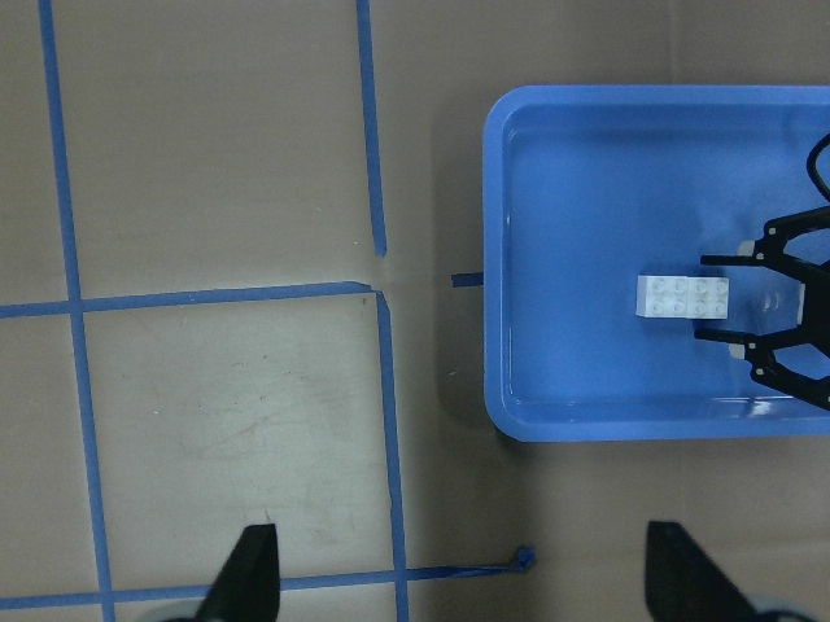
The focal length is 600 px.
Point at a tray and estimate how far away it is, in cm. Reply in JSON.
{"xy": [584, 169], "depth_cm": 47.5}
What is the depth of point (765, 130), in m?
0.475
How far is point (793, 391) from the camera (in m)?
0.414
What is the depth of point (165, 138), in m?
0.467
